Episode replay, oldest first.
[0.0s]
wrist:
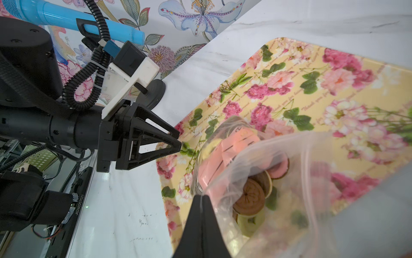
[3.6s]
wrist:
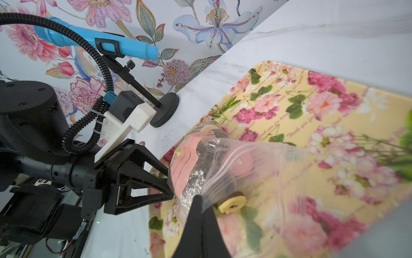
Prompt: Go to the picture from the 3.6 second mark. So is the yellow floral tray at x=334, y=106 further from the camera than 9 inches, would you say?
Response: no

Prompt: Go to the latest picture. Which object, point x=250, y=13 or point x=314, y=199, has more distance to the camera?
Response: point x=250, y=13

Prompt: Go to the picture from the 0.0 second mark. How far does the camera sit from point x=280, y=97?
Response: 8 inches

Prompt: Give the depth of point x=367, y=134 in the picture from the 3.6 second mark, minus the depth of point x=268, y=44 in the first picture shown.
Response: -5 inches

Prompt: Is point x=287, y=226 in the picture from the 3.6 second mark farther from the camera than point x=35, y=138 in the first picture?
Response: no

